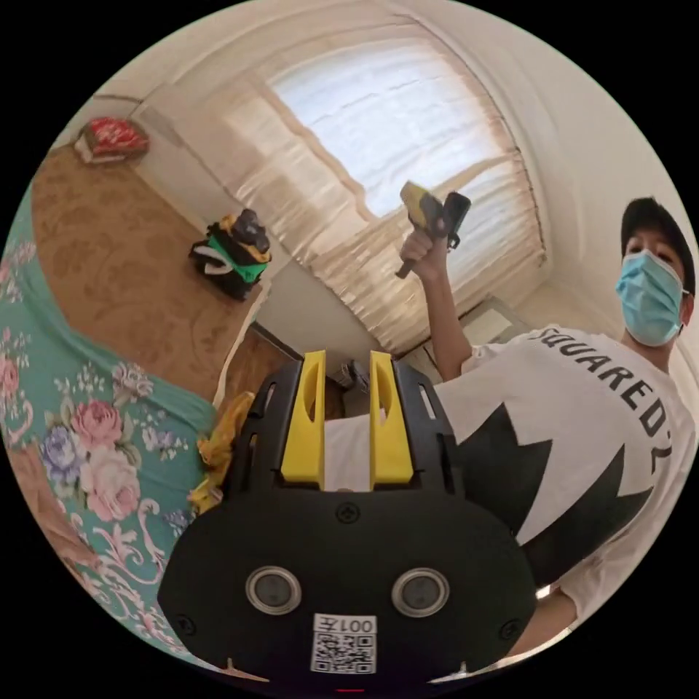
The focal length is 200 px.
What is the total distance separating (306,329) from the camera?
2013mm

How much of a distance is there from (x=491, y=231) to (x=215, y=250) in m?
2.501

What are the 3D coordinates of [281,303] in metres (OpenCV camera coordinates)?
(-0.670, -0.468, 1.771)

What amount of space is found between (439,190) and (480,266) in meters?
1.073

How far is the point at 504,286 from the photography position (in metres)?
2.225

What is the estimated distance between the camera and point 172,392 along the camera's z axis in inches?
18.59

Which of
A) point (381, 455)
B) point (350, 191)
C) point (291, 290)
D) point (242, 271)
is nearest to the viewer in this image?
point (381, 455)

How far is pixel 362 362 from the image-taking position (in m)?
2.452

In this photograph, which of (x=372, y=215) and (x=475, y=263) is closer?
(x=372, y=215)

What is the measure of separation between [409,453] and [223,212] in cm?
169.7

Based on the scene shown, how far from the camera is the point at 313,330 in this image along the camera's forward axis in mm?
2033

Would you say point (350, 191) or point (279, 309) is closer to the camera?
point (350, 191)

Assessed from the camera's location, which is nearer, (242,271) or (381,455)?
(381,455)

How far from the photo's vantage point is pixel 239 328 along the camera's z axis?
2.892 ft

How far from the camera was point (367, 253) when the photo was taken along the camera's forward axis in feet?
5.142

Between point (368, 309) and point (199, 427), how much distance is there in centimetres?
170.5

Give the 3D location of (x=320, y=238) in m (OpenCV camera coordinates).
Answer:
(-0.259, -0.894, 1.411)

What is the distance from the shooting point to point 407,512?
0.046m

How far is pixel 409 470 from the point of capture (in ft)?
0.210

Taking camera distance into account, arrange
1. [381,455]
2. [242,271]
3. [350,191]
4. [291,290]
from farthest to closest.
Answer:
[291,290], [350,191], [242,271], [381,455]

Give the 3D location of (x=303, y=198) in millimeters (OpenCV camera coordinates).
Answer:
(-367, -1118, 1184)

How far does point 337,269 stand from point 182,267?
116.3 cm

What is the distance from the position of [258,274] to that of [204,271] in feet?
0.911
